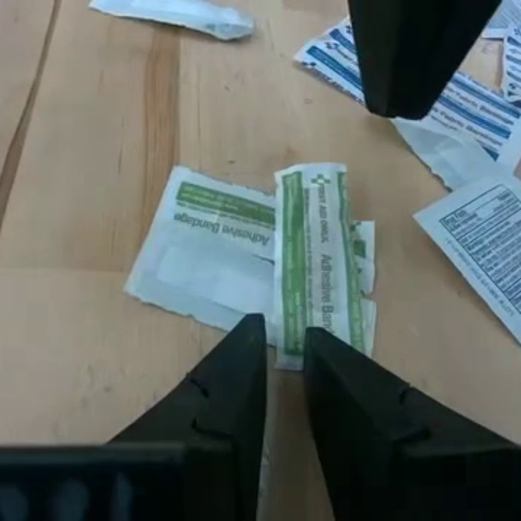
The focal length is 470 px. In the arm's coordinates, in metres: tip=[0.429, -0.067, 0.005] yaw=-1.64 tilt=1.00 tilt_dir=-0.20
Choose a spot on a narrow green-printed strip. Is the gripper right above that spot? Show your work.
Narrow green-printed strip: pixel (291, 332)
Spot straight below the gripper: (280, 348)
Gap right in the image: about 0.003 m
Gap up in the image: about 0.004 m
Image right, in the arm's axes = (cos(yaw), sin(yaw)) = (cos(-1.64), sin(-1.64)) = (-0.069, -0.998)
Image up, in the arm's axes = (-sin(yaw), cos(yaw)) = (0.998, -0.069)
Move = gap right * image right + gap up * image up = 0.003 * (-0.069, -0.998) + 0.004 * (0.998, -0.069) = (0.004, -0.003) m
Target = tip + move = (0.429, -0.067) + (0.004, -0.003) = (0.433, -0.070) m
Distance to move = sqrt(0.004^2 + (-0.003)^2) = 0.005 m
Lined up (within 0.02 m)? 0.005 < 0.02, so yes
